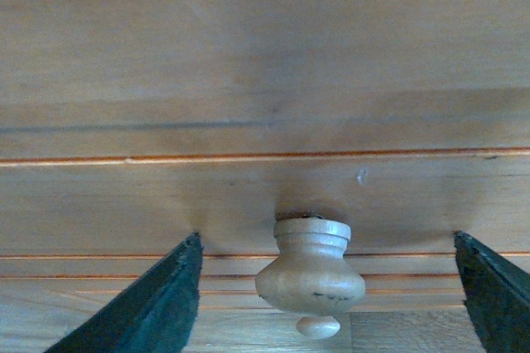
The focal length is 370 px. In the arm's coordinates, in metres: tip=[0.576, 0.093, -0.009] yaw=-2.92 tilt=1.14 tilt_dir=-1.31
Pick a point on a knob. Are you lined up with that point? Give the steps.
Knob: pixel (311, 275)
Where the gripper would land if it went straight down: (322, 239)
Gap right in the picture ≈ -0.003 m
Gap up in the picture ≈ -0.016 m
Picture right, in the arm's axes = (cos(yaw), sin(yaw)) = (cos(-2.92), sin(-2.92)) = (-0.976, -0.220)
Picture up, in the arm's axes = (-sin(yaw), cos(yaw)) = (0.220, -0.976)
Move = gap right × picture right + gap up × picture up = -0.003 × (-0.976, -0.220) + (-0.016) × (0.220, -0.976) = (-0.001, 0.016) m
Target = tip + move = (0.576, 0.093) + (-0.001, 0.016) = (0.575, 0.109) m
Length of the move = √((-0.001)² + 0.016²) = 0.016 m
Lined up (within 0.02 m)? 0.016 < 0.02, so yes
